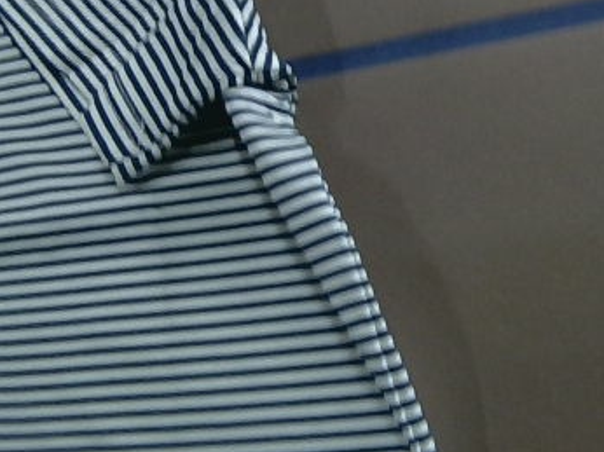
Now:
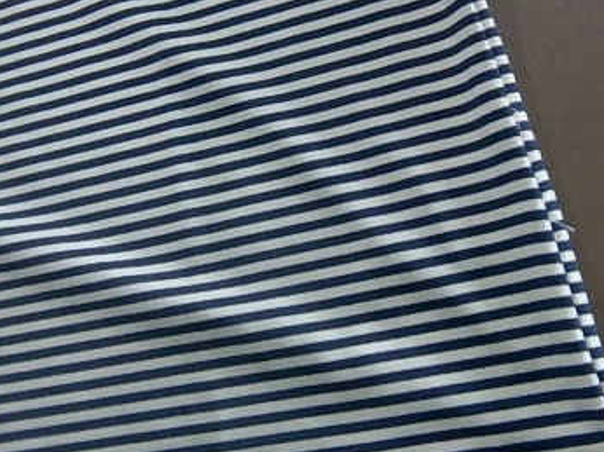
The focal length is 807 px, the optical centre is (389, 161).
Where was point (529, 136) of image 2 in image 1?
out of view
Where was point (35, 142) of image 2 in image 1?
out of view
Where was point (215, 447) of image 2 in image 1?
out of view
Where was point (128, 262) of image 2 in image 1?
out of view
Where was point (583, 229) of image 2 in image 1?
out of view
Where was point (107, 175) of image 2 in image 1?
out of view
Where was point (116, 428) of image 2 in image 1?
out of view
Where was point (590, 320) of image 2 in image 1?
out of view
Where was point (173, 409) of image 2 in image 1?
out of view
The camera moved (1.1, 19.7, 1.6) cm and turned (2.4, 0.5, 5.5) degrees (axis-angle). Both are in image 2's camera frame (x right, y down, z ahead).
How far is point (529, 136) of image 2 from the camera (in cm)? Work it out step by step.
Same point in image 1: out of view, so can't triangulate
Depth by eye ≈ 24.5 cm
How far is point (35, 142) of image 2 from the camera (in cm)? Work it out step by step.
Same point in image 1: out of view, so can't triangulate
Depth by eye ≈ 28.9 cm
